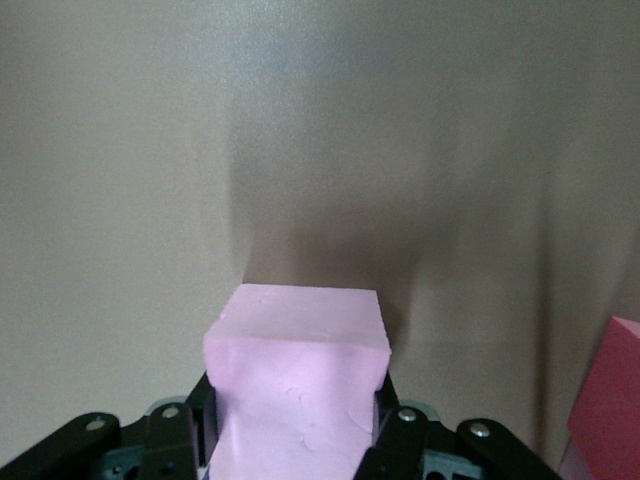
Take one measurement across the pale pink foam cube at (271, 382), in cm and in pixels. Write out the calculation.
Physical size ~ 5.9 cm
Endpoints: (209, 382), (383, 382)
Size in the image = 383 - 209 = 174 px
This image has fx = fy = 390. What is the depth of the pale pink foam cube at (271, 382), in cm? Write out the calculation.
Distance = focal length * physical size / size in the image = 390 * 5.9 / 174 = 13.2 cm
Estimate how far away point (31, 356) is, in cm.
20.0
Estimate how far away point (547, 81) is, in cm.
15.4
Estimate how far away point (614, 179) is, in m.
0.161
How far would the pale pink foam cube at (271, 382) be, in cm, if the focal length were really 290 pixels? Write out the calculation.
Distance = focal length * physical size / size in the image = 290 * 5.9 / 174 = 9.8 cm
